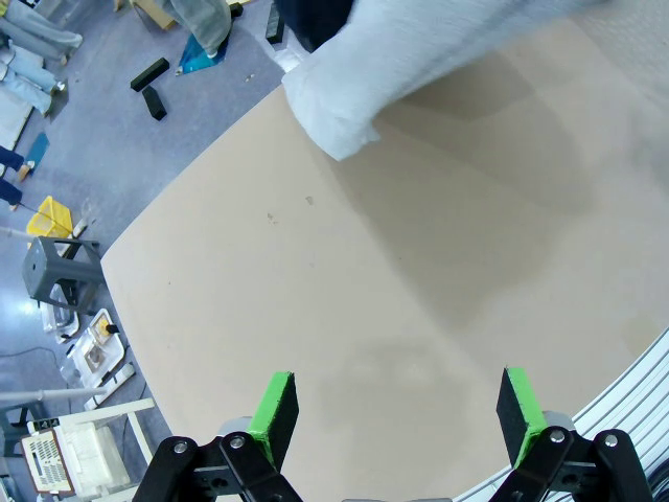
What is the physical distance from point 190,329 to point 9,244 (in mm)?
2950

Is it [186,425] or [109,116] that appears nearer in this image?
[186,425]

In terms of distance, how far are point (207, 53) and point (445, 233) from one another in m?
1.82

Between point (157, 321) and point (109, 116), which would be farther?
point (109, 116)

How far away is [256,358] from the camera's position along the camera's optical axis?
0.47 m

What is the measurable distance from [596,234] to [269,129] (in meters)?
0.46

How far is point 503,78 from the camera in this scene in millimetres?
421

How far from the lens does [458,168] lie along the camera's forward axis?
16.71 inches

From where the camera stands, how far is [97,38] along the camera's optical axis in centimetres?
223.1

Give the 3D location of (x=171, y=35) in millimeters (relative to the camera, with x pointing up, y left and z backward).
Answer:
(1354, 988, -1891)

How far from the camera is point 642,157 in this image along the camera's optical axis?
347mm

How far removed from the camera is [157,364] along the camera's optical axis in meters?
0.52

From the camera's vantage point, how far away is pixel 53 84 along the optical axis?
217.1 centimetres

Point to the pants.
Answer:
[419,53]

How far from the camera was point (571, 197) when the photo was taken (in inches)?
14.76

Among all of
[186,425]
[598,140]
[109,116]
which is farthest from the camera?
[109,116]

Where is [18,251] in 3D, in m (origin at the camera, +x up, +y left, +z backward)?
(0.036, 2.385, -2.150)

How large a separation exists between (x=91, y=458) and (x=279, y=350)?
120.3 cm
